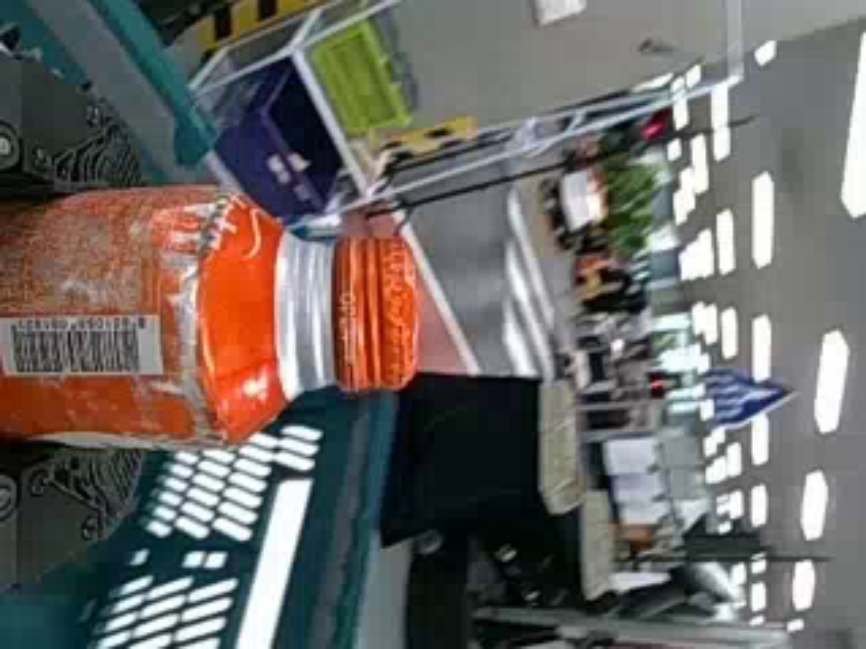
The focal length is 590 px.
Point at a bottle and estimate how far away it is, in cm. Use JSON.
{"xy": [120, 319], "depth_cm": 12.8}
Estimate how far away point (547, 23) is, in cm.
181.1
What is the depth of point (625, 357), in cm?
532.8
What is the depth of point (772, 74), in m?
4.158
